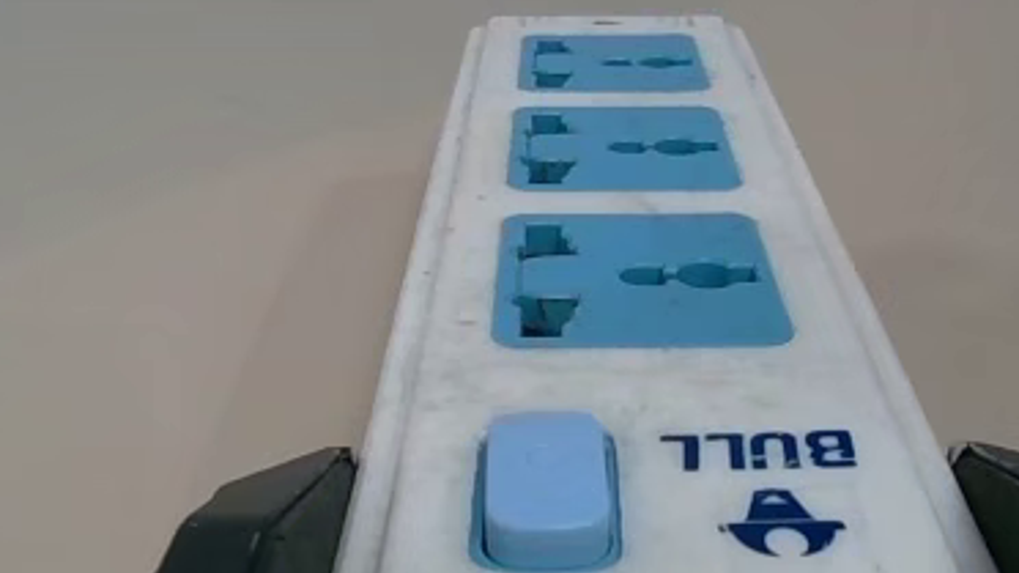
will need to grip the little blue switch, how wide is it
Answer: 1.2 cm
